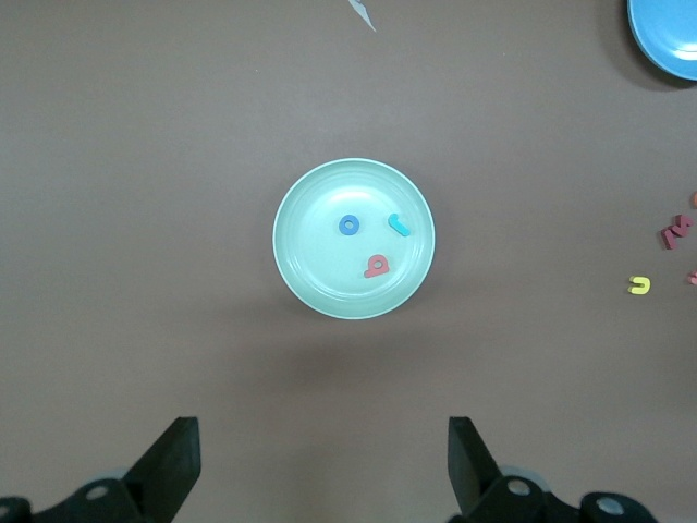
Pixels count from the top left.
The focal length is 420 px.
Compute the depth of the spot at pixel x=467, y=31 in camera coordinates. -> 507 millimeters
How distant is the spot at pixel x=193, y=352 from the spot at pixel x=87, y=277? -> 164 millimeters
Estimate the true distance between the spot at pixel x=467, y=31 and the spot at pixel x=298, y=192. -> 283 millimeters
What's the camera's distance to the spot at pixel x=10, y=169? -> 513 millimeters
